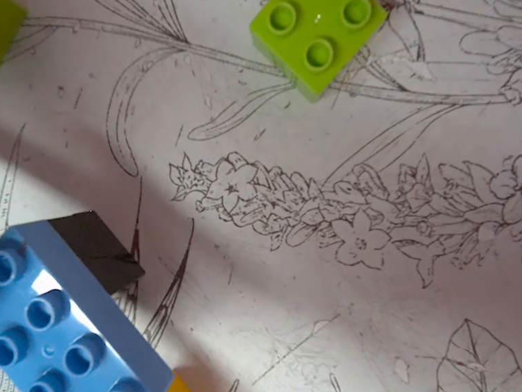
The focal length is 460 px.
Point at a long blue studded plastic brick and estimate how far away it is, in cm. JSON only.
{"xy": [54, 331], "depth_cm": 13.2}
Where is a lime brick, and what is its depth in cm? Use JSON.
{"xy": [319, 20], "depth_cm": 14.8}
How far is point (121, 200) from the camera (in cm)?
18.6
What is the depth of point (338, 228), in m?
0.174
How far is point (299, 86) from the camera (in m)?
0.158
